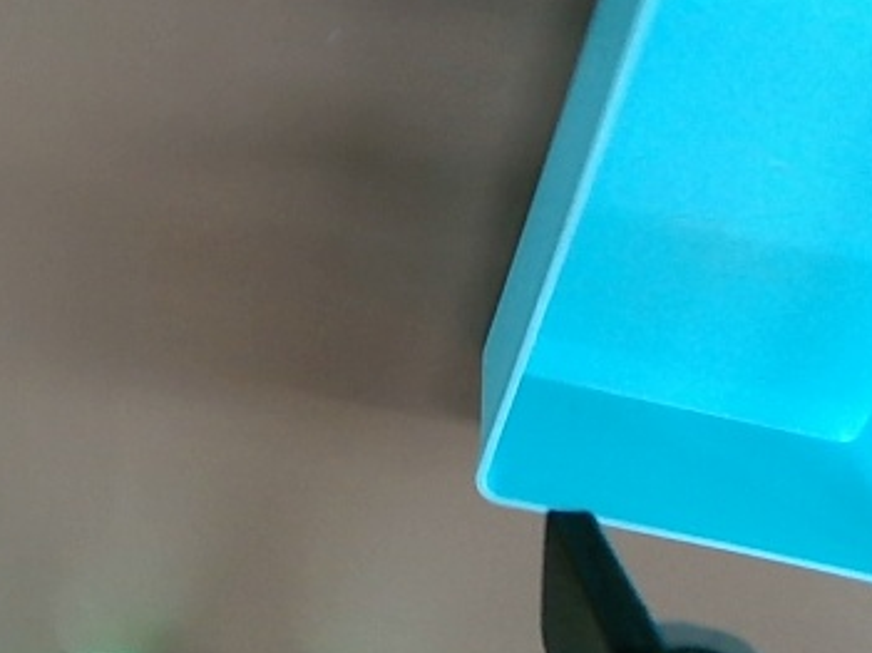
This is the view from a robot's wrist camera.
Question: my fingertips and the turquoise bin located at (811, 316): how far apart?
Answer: 434 mm

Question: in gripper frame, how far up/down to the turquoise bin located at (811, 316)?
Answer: down by 50 mm

